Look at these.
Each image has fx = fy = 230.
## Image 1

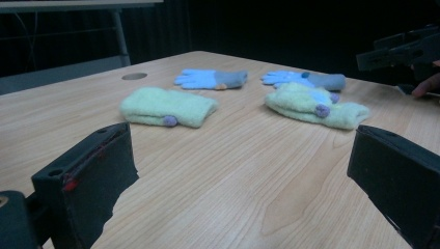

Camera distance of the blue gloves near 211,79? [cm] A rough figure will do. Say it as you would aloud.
thirty-nine centimetres

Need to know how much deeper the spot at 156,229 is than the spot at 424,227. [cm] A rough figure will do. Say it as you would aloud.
nine centimetres

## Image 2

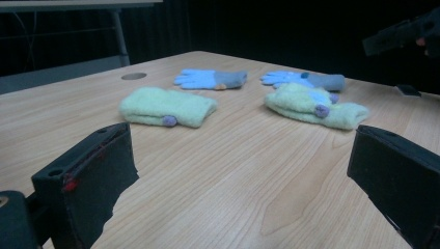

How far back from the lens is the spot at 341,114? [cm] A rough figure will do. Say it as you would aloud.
twenty-six centimetres

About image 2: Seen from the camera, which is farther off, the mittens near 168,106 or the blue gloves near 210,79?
the blue gloves

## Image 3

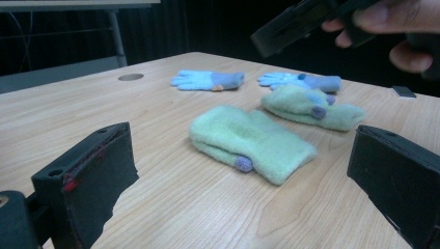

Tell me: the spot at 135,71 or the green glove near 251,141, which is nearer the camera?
the green glove near 251,141

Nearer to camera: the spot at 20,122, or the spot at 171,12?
the spot at 20,122

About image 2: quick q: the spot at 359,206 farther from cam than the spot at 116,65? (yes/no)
no

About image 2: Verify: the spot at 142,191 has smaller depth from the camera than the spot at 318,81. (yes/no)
yes

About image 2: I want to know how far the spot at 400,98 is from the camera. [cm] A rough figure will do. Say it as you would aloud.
thirty-four centimetres

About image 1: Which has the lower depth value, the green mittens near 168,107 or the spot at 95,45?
the green mittens near 168,107

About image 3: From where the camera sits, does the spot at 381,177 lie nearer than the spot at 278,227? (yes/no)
yes

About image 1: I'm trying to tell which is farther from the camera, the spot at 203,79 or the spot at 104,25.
the spot at 104,25

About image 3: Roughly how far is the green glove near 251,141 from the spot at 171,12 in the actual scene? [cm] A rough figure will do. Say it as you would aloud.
two hundred twenty-seven centimetres

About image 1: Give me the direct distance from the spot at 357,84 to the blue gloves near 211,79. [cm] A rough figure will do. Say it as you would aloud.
twenty-five centimetres

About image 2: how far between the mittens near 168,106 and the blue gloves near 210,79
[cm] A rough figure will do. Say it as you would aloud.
fourteen centimetres

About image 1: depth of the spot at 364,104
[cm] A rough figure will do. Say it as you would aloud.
thirty-two centimetres

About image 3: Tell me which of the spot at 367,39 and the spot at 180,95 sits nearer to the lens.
the spot at 367,39

